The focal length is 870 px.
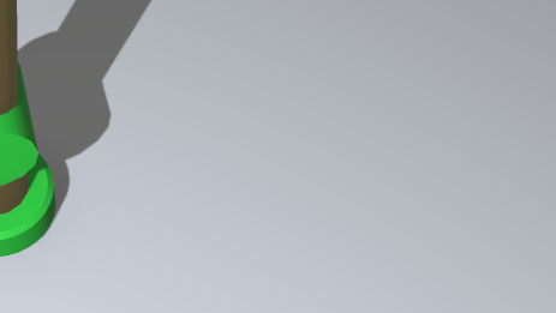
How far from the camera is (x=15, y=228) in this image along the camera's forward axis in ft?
2.003

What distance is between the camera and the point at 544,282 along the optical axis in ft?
2.286

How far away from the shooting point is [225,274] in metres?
0.657

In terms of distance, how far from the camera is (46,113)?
70.5 cm

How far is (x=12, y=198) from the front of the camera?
0.606 m

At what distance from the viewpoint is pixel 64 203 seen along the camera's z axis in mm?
665

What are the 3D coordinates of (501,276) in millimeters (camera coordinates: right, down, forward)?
(171, 92, 693)

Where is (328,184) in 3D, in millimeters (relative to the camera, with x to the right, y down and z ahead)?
(40, 22, 713)

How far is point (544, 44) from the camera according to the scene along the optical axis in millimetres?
830

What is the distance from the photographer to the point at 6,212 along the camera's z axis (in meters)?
0.615

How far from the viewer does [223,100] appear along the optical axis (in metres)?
0.740
